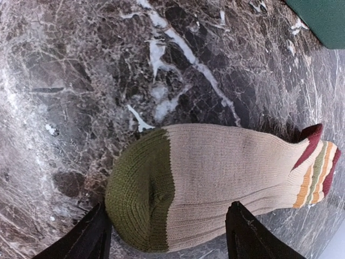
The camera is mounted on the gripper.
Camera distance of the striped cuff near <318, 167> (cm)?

17.1

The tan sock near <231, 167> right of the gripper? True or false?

True.

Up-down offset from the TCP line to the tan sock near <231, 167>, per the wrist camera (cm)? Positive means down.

-1.5

